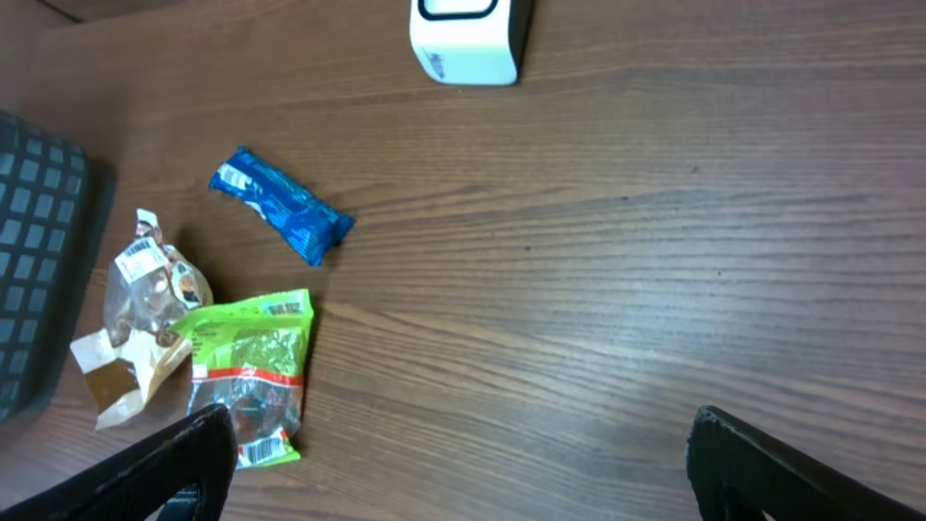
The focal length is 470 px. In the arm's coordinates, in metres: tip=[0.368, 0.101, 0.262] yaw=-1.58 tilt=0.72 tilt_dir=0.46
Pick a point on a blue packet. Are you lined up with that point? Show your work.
Blue packet: pixel (313, 226)
Spot straight below the gripper: (597, 376)
Gap right in the image ≈ -0.245 m
Gap up in the image ≈ 0.129 m
Image right, in the arm's axes = (cos(yaw), sin(yaw)) = (cos(-1.58), sin(-1.58)) = (-0.009, -1.000)
Image up, in the arm's axes = (-sin(yaw), cos(yaw)) = (1.000, -0.009)
Move = gap right × image right + gap up × image up = -0.245 × (-0.009, -1.000) + 0.129 × (1.000, -0.009) = (0.131, 0.244) m
Target = tip + move = (0.368, 0.101) + (0.131, 0.244) = (0.499, 0.345) m
Length of the move = √(0.131² + 0.244²) = 0.277 m
Lined up (within 0.02 m)? 0.277 ≥ 0.02, so no
